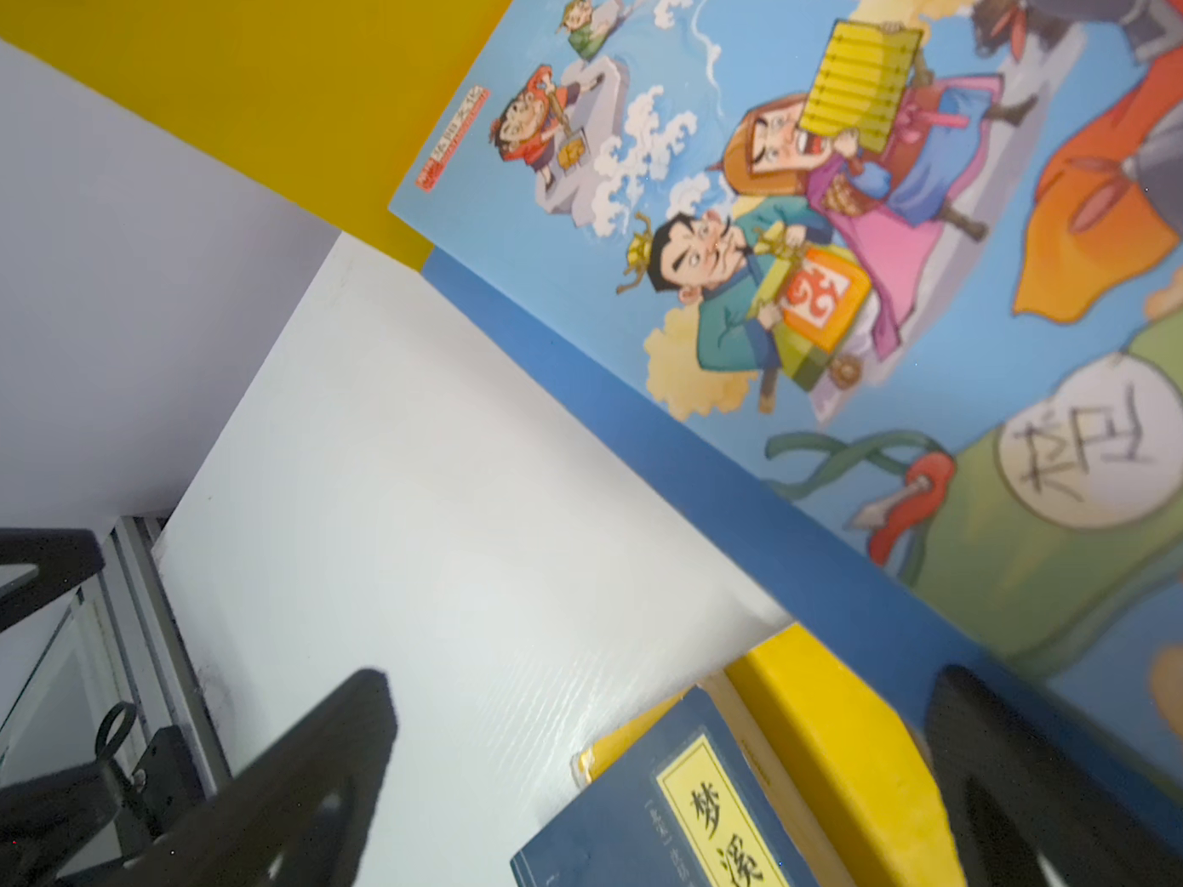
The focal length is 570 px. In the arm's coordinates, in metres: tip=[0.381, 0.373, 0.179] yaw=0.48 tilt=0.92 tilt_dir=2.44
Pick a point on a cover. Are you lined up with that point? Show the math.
Cover: at (977, 179)
Where the gripper would land, going straight down: (831, 651)
Offset right in the image ≈ 0.061 m
Offset up in the image ≈ 0.078 m
Image right, in the arm's axes = (cos(yaw), sin(yaw)) = (cos(0.48), sin(0.48)) = (0.887, 0.462)
Image up, in the arm's axes = (-sin(yaw), cos(yaw)) = (-0.462, 0.887)
Move = offset right × image right + offset up × image up = 0.061 × (0.887, 0.462) + 0.078 × (-0.462, 0.887) = (0.018, 0.097) m
Target = tip + move = (0.381, 0.373) + (0.018, 0.097) = (0.399, 0.470) m
Length of the move = √(0.018² + 0.097²) = 0.099 m
Lined up (within 0.02 m)? 0.099 ≥ 0.02, so no
